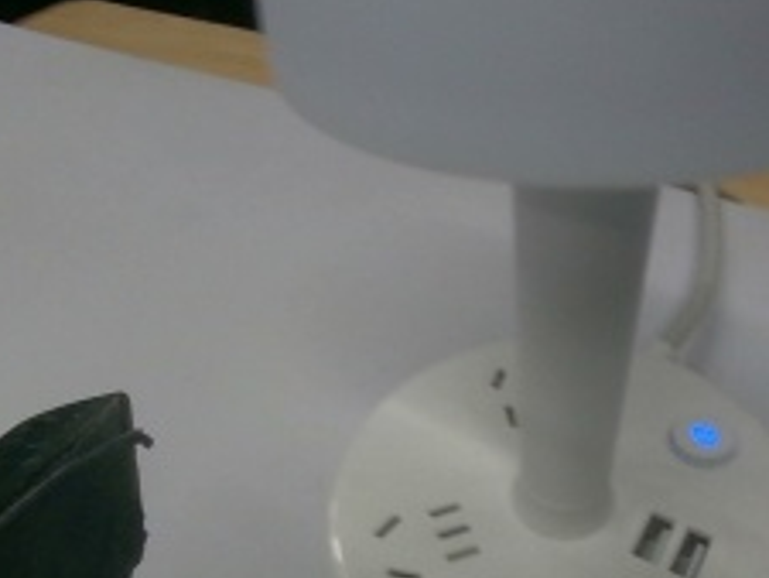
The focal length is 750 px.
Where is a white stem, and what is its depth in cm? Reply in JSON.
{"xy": [586, 227], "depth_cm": 11.5}
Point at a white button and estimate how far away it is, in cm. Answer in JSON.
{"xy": [702, 439], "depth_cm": 18.7}
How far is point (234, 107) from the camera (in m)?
0.406
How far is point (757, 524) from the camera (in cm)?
17.2
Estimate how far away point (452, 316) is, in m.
0.274
